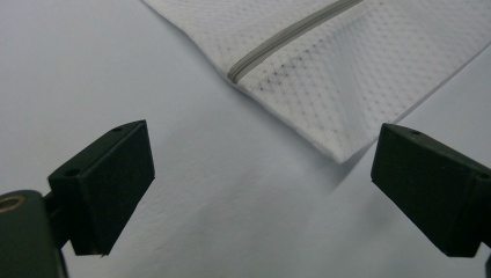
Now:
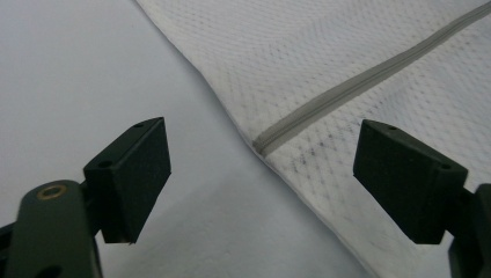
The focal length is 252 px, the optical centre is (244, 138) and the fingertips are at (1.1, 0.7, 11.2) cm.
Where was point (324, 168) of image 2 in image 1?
[285, 83]
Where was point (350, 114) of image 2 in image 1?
[308, 40]
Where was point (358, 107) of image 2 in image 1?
[315, 34]
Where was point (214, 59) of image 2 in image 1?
[195, 19]
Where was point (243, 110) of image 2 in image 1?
[218, 52]
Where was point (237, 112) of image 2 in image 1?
[214, 54]
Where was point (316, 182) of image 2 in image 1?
[279, 94]
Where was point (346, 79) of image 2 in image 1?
[307, 15]
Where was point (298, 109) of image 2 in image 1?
[263, 43]
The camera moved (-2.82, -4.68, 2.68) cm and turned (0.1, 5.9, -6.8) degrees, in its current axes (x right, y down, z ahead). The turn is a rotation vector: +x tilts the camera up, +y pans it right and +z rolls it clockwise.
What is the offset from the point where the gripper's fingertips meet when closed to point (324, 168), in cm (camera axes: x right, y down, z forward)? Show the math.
Match in image 1: (285, 83)
Lens distortion: small
Without the rotation = (285, 83) rotated by (-0.1, -5.9, 6.8) degrees = (265, 88)
Shift in y = 88 − 168 = -80 px
Pixels from centre = 88 − 138 = -50 px
Depth = (focal length × move down − pixels from centre × move ahead) ÷ shift = (252 × (-4.68) − (-50) × 2.68) ÷ (-80) = (-1179.36 − (-134)) ÷ (-80) = -1045.36 ÷ (-80) = 13.1 cm
Right of the camera = (x − centre x) × depth ÷ focal length = (324 − 244) × 13.1 ÷ 252 = 4.2 cm
Down from the camera = (y − centre y) × depth ÷ focal length = (168 − 138) × 13.1 ÷ 252 = 1.6 cm
From the fingertips = (right, down, depth) − fingertips = (4.2, 1.6, 13.1) − (1.1, 0.7, 11.2) = (3.1, 0.9, 1.9) cm
Between the fingers? maybe
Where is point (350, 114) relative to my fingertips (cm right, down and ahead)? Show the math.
Match in image 1: (308, 40)
Lens distortion: small
Without the rotation = (308, 40) rotated by (-0.1, -5.9, 6.8) degrees = (292, 49)
Shift in y = 49 − 114 = -65 px
Pixels from centre = 49 − 138 = -89 px
Depth = (focal length × move down − pixels from centre × move ahead) ÷ shift = (252 × (-4.68) − (-89) × 2.68) ÷ (-65) = (-1179.36 − (-238.52)) ÷ (-65) = -940.84 ÷ (-65) = 14.5 cm
Right of the camera = (x − centre x) × depth ÷ focal length = (350 − 244) × 14.5 ÷ 252 = 6.1 cm
Down from the camera = (y − centre y) × depth ÷ focal length = (114 − 138) × 14.5 ÷ 252 = -1.4 cm
From the fingertips = (right, down, depth) − fingertips = (6.1, -1.4, 14.5) − (1.1, 0.7, 11.2) = (5.0, -2.1, 3.3) cm
Between the fingers? no
